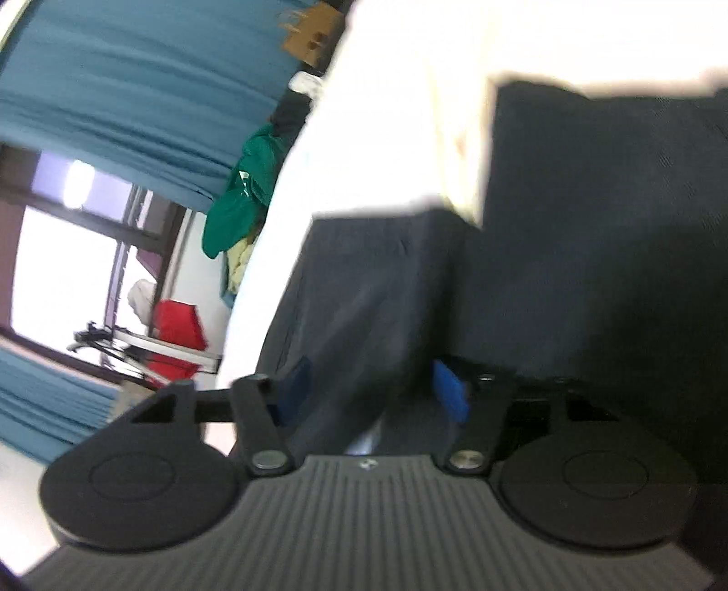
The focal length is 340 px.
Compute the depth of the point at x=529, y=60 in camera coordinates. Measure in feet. 0.5 ft.
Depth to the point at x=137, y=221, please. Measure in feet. 5.1 ft.
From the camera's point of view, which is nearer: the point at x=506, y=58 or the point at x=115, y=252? The point at x=506, y=58.
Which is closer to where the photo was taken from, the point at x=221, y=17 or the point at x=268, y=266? The point at x=268, y=266.
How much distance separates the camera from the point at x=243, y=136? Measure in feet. 5.0 ft.
